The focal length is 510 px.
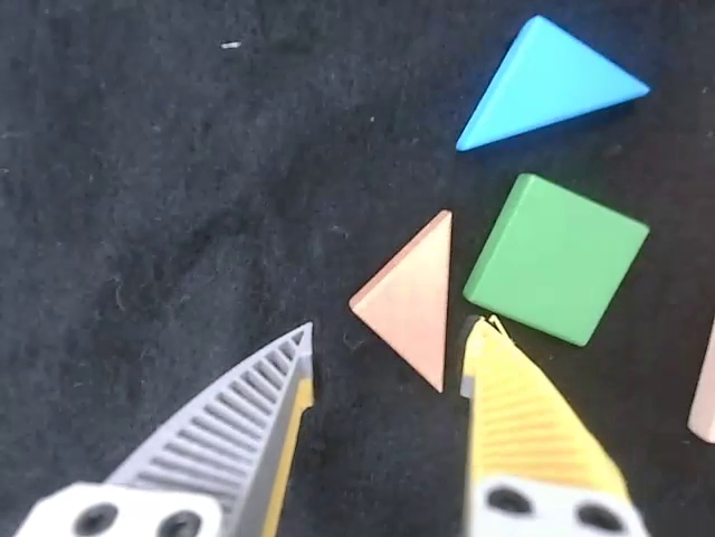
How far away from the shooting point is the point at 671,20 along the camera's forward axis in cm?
13.0

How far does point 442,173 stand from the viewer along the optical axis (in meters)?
0.134

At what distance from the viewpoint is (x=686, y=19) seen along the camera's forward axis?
0.130 meters

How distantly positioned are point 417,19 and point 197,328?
99 mm

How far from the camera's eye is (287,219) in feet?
0.443

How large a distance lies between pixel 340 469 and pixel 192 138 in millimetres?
103

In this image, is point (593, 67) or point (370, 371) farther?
point (370, 371)

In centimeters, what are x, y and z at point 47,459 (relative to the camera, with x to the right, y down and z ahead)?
(-8.6, 5.7, 14.7)

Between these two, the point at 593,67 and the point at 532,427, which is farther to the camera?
the point at 593,67

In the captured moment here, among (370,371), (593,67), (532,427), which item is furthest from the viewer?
(370,371)

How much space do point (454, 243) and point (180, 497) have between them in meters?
0.093

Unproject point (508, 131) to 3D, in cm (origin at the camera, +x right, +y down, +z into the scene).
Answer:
(4.0, -3.2, 12.5)

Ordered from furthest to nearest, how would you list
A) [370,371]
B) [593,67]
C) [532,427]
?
1. [370,371]
2. [593,67]
3. [532,427]

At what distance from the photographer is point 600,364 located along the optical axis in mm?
149

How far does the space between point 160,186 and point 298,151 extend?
0.121ft

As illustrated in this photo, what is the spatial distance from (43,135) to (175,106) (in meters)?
0.034

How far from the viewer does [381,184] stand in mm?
134

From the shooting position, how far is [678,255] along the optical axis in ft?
0.467

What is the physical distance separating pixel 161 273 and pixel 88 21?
0.064 m

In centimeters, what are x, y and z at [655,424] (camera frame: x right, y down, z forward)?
(9.3, 4.9, 15.4)

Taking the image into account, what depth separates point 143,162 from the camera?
13.1 cm

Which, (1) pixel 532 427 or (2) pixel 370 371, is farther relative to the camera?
(2) pixel 370 371

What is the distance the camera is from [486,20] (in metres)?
0.127
